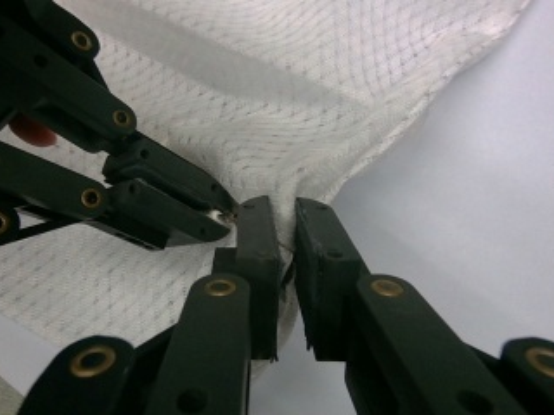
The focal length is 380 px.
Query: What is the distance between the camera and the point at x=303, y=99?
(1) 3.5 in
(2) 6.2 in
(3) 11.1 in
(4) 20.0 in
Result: (2) 6.2 in
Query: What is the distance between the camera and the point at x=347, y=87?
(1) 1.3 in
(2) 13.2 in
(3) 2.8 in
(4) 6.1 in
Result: (4) 6.1 in
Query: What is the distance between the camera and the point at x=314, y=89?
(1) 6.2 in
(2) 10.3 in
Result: (1) 6.2 in
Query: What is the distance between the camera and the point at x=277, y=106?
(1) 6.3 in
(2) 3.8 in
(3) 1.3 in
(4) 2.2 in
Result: (1) 6.3 in
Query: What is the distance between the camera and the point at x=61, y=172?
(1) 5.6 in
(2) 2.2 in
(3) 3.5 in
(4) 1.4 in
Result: (3) 3.5 in
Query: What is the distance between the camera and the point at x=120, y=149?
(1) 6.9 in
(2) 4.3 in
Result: (2) 4.3 in
